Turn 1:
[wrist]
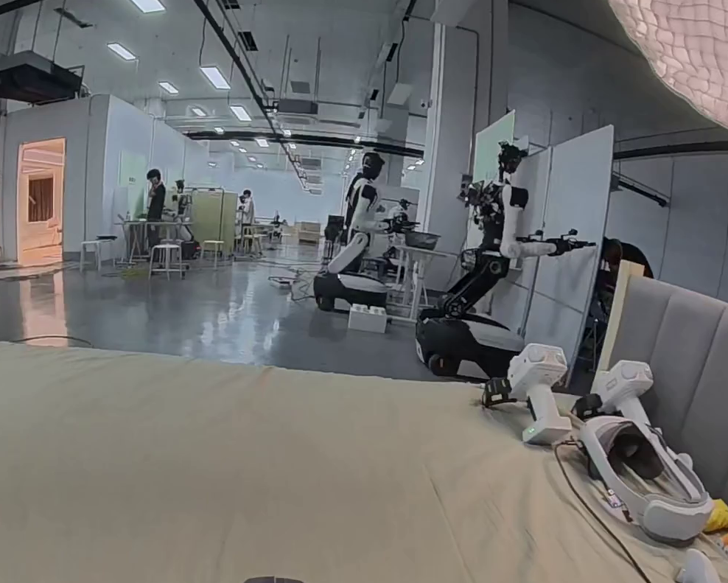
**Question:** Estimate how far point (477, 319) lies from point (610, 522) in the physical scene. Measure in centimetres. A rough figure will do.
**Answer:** 232 cm.

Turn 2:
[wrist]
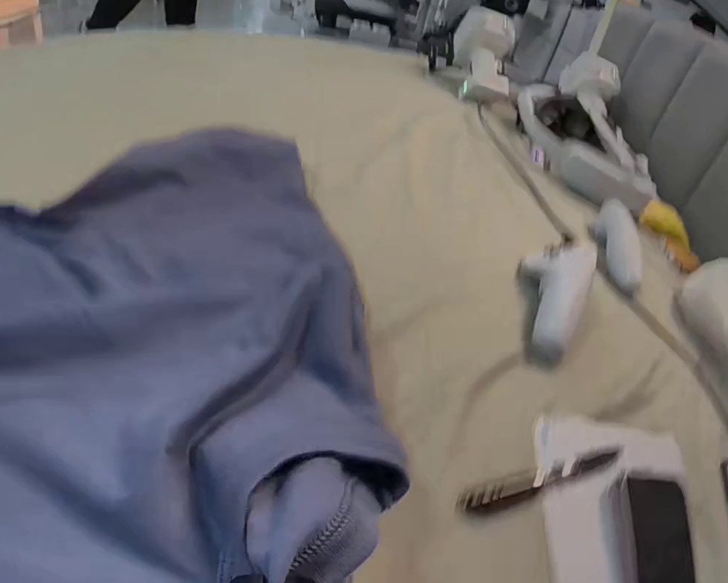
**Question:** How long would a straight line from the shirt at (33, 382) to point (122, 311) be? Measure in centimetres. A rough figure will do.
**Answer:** 6 cm.

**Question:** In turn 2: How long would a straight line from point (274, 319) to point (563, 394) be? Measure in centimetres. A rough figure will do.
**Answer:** 20 cm.

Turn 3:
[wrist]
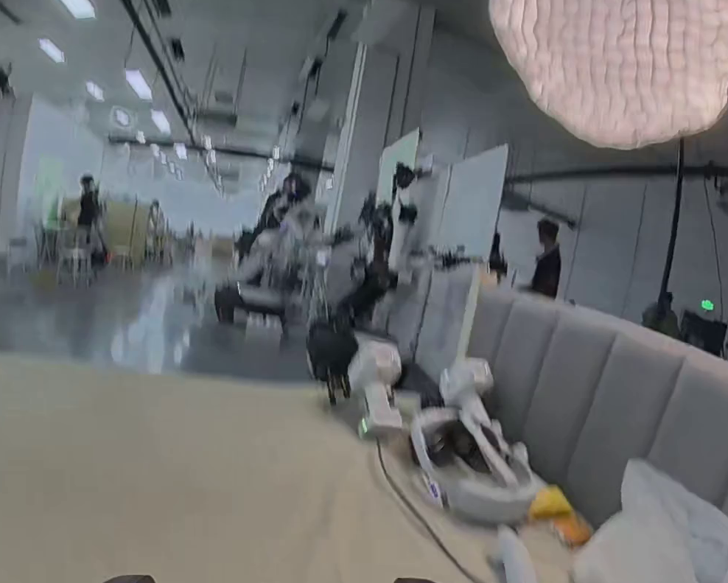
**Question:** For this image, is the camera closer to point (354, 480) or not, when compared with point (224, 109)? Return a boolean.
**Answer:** True

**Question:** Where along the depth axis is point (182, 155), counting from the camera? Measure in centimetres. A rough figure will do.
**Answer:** 667 cm.

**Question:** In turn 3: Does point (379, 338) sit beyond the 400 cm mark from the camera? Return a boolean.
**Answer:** False

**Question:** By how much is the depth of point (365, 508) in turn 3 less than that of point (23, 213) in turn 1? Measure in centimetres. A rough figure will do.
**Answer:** 502 cm.

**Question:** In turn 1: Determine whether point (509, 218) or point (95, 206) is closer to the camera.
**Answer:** Point (509, 218).

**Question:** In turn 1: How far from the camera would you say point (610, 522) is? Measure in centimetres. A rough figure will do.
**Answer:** 50 cm.

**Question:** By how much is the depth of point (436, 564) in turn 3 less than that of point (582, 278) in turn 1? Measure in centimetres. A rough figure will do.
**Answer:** 212 cm.

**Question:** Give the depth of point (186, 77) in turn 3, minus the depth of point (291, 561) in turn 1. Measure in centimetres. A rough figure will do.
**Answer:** 631 cm.

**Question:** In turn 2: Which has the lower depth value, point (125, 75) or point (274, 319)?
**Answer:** Point (274, 319).

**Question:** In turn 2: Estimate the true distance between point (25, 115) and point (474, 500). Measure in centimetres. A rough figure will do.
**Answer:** 62 cm.

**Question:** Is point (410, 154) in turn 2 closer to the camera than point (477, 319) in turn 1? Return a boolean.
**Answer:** True

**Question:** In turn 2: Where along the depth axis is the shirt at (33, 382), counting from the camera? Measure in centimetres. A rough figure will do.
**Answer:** 16 cm.

